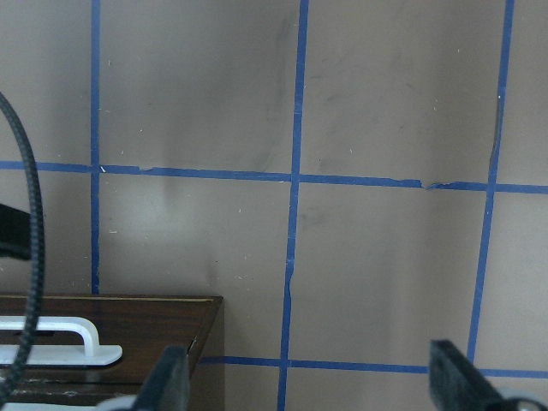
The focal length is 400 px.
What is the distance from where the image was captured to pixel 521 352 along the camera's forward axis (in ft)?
1.675

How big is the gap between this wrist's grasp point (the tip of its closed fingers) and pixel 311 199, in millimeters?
338

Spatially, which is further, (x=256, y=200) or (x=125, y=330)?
(x=256, y=200)

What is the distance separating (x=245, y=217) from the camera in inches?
19.46

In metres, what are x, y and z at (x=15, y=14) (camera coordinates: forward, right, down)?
(0.467, -0.307, -0.229)

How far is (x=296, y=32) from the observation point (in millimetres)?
466

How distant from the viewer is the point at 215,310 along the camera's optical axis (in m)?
0.472

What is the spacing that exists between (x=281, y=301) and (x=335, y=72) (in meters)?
0.290

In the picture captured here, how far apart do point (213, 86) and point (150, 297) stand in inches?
10.77

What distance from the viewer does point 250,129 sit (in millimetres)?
481

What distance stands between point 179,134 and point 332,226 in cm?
21.9

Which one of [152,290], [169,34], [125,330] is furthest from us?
[152,290]

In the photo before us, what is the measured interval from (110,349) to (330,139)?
0.330 metres

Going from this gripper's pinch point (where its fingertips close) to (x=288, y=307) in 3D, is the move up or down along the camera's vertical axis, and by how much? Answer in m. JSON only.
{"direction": "down", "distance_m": 0.071}

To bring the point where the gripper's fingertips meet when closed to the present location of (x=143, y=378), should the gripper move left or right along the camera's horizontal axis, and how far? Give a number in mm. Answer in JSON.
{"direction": "left", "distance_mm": 129}

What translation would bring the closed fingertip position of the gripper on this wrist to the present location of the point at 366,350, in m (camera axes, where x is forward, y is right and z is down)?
(0.352, 0.106, 0.128)

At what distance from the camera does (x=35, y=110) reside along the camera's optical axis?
1.580 feet

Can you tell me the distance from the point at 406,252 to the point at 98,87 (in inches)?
16.79

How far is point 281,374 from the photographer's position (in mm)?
518

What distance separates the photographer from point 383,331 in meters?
0.509

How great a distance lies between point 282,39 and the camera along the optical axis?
467mm

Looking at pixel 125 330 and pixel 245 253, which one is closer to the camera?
pixel 125 330

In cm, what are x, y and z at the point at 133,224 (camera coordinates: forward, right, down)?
(49.7, -17.8, 2.2)

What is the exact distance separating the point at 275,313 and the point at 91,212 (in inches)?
10.40

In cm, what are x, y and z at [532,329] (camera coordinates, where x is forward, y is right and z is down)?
(50.6, 32.9, 15.7)

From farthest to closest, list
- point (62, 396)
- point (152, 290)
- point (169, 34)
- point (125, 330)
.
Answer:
point (152, 290), point (169, 34), point (125, 330), point (62, 396)
